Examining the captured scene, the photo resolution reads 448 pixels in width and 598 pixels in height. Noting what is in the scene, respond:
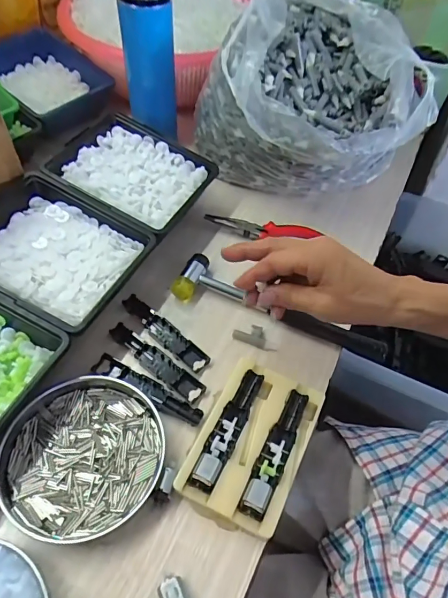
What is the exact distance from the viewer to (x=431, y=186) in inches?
27.77

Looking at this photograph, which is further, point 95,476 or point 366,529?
point 366,529

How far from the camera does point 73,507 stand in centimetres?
33.6

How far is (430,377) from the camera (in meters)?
0.690

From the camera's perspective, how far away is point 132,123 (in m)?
0.557

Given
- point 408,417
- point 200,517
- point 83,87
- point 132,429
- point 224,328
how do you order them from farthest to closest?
1. point 83,87
2. point 408,417
3. point 224,328
4. point 132,429
5. point 200,517

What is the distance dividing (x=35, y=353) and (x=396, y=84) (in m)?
0.499

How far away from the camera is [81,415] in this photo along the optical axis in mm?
385

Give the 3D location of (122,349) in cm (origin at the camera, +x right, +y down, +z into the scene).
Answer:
(-10.6, 5.3, 43.9)

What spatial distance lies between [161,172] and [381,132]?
26.4cm

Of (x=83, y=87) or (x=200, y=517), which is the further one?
(x=83, y=87)

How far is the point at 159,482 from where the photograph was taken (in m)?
0.344

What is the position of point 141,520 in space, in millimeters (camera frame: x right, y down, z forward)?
(-69, 184, 341)

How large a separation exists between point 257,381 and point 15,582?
24.6 centimetres

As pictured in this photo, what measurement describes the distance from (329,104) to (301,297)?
304 millimetres

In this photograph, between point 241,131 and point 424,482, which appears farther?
point 241,131

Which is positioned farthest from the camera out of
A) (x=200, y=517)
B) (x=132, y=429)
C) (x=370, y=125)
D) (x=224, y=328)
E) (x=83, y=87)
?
(x=83, y=87)

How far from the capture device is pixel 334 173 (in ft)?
1.715

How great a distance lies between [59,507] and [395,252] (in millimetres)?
674

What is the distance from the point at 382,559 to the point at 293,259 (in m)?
0.295

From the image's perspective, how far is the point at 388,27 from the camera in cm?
53.4

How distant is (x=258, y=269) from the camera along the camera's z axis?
36.4cm

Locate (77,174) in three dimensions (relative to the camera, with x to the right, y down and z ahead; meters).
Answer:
(-0.169, -0.143, 0.499)
